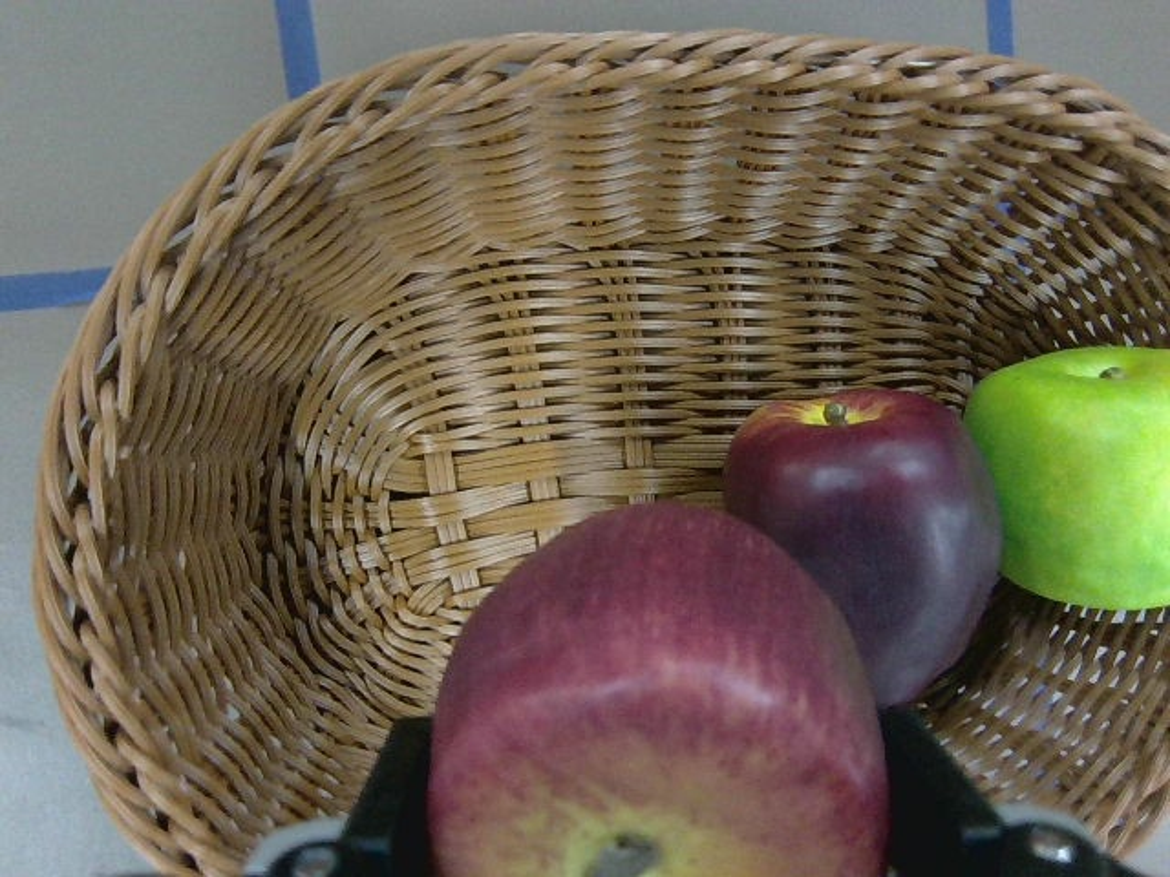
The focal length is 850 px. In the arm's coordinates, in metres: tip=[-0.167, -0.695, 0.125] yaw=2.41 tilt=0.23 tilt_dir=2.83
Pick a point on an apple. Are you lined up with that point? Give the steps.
Apple: pixel (655, 707)
Spot straight below the gripper: (651, 744)
Offset right in the image: about -0.012 m
Offset up in the image: about 0.022 m
Image right, in the arm's axes = (cos(yaw), sin(yaw)) = (cos(2.41), sin(2.41)) = (-0.744, 0.668)
Image up, in the arm's axes = (-sin(yaw), cos(yaw)) = (-0.668, -0.744)
Move = offset right * image right + offset up * image up = -0.012 * (-0.744, 0.668) + 0.022 * (-0.668, -0.744) = (-0.006, -0.024) m
Target = tip + move = (-0.167, -0.695) + (-0.006, -0.024) = (-0.173, -0.719) m
Distance to move = sqrt((-0.006)^2 + (-0.024)^2) = 0.025 m
Lined up (within 0.02 m)? 0.025 >= 0.02, so no
